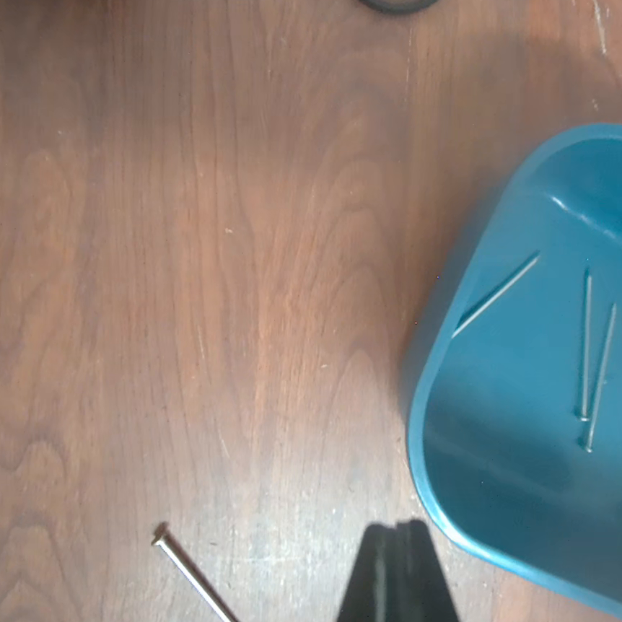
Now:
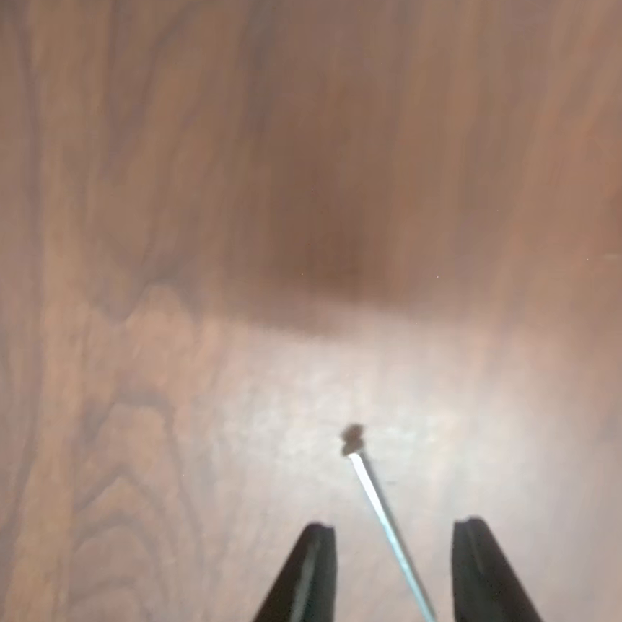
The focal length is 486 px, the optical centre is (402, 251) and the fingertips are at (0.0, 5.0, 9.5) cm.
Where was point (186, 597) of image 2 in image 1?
out of view
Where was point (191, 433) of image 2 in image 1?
[68, 537]
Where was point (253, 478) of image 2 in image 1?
[116, 561]
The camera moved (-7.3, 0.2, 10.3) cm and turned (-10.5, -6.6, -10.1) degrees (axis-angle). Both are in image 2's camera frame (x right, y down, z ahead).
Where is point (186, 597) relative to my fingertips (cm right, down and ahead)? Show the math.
Same point in image 1: out of view, so can't triangulate
Depth ≈ 15.0 cm
Right of the camera ≈ -6.7 cm
Down from the camera ≈ 10.0 cm
Offset = (right, down, depth) − fingertips = (-6.7, 10.0, 15.0) − (0.0, 5.0, 9.5) = (-6.7, 5.0, 5.5) cm
Is that point where the fingertips would close? no
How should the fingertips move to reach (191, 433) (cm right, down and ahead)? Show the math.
Same point in image 1: (68, 537)
Lens distortion: small, but non-square pixels can throw off triangulation
Depth ≈ 13.7 cm
Right of the camera ≈ -5.9 cm
Down from the camera ≈ 4.8 cm
Offset = (right, down, depth) − fingertips = (-5.9, 4.8, 13.7) − (0.0, 5.0, 9.5) = (-5.9, -0.2, 4.2) cm
Is that point where the fingertips would close? no
